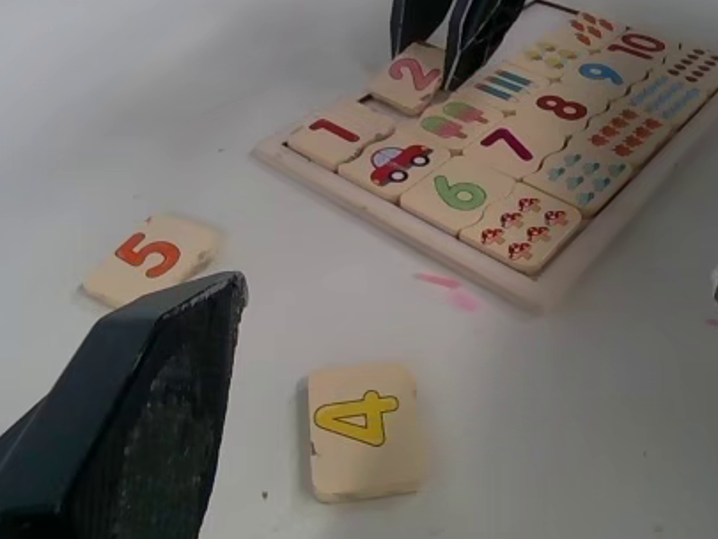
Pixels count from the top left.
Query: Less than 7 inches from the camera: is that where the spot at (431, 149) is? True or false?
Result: False
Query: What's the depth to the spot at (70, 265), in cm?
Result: 23.5 centimeters
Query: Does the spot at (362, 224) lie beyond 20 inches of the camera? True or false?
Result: False
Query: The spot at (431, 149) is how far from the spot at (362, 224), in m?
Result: 0.049 meters
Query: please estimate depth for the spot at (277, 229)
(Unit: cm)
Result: 24.3 centimeters
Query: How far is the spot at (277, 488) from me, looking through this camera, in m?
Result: 0.172 meters
